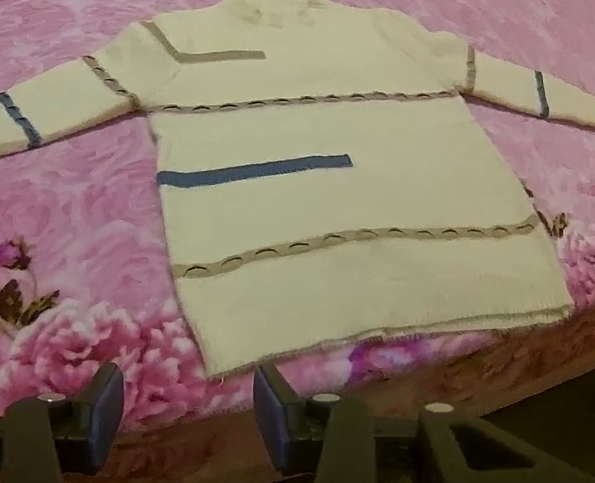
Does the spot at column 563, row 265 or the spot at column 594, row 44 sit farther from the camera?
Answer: The spot at column 594, row 44
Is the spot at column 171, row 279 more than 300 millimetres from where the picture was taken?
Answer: Yes
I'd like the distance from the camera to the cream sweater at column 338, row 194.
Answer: Roughly 570 millimetres
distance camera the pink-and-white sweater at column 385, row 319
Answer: Not visible
